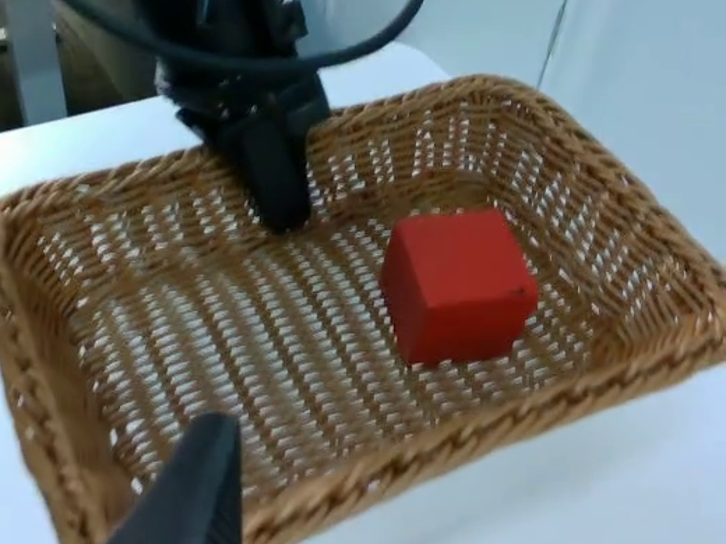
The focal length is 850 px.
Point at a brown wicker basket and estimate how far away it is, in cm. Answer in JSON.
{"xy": [104, 261], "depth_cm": 44.2}
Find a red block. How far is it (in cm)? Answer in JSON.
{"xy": [461, 292], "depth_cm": 37.6}
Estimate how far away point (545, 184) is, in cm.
46.4
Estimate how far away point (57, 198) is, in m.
0.414
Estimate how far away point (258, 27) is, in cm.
37.4
